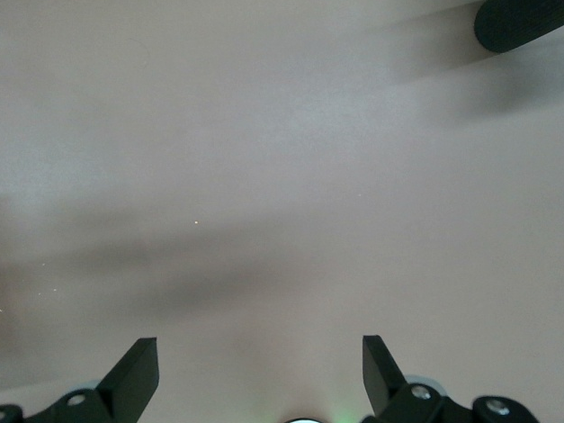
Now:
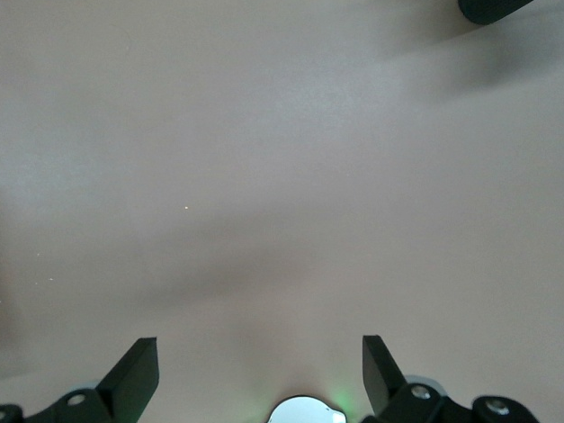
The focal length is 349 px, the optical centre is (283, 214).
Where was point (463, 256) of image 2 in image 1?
[473, 280]
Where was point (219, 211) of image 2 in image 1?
[229, 227]
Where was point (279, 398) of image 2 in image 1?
[281, 420]
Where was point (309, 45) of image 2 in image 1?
[326, 66]
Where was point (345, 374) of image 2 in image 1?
[350, 398]
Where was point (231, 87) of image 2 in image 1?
[247, 104]
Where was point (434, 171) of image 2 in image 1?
[447, 194]
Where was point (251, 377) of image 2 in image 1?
[253, 397]
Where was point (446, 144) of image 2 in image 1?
[459, 168]
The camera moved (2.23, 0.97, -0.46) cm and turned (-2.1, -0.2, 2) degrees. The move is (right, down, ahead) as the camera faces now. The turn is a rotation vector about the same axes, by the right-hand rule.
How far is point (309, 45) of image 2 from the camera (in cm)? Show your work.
Match in image 1: (326, 66)
Lens distortion: small
Corrected for the turn = (326, 66) rotated by (2.1, 0.2, -2) degrees = (322, 49)
Shift in x = 322 − 309 = 13 px
Pixels from centre = 322 − 283 = 39 px
Depth = (focal length × move right − pixels from centre × move ahead) ÷ shift = (349 × 2.23 − 39 × (-0.46)) ÷ 13 = (778.27 − (-17.94)) ÷ 13 = 796.21 ÷ 13 = 61.2 cm
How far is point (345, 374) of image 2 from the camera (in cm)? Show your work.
Match in image 1: (350, 398)
Lens distortion: small
Corrected for the turn = (350, 398) rotated by (2.1, 0.2, -2) degrees = (356, 380)
Shift in x = 356 − 345 = 11 px
Pixels from centre = 356 − 283 = 73 px
Depth = (focal length × move right − pixels from centre × move ahead) ÷ shift = (349 × 2.23 − 73 × (-0.46)) ÷ 11 = (778.27 − (-33.58)) ÷ 11 = 811.85 ÷ 11 = 73.8 cm
